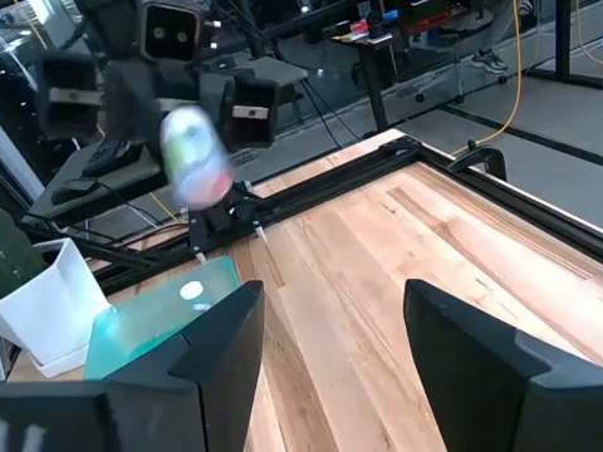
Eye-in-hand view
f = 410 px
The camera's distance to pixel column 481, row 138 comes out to 248 cm.
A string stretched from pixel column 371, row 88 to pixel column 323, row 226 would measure 222 cm.
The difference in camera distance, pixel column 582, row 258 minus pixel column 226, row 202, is -28 cm.
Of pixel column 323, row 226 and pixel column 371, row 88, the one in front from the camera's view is pixel column 323, row 226.
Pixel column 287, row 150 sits 329 cm from the camera.
